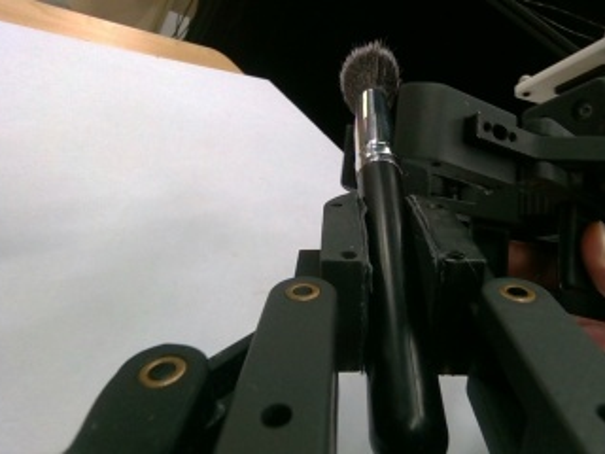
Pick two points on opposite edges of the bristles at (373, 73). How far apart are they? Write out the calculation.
Physical size ≈ 2.5 cm
Edge pixels: (340, 85), (398, 65)
Size in pixels = √((398 - 340)² + (85 - 65)²) = 61 px
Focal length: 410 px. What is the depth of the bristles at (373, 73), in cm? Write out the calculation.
Distance from the camera = focal length × physical size / size in pixels = 410 × 2.5 / 61 = 16.8 cm
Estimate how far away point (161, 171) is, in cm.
30.5
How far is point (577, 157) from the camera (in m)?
0.128
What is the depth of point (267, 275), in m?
0.290
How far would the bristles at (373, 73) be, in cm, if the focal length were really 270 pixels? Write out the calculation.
Distance from the camera = focal length × physical size / size in pixels = 270 × 2.5 / 61 = 11.1 cm
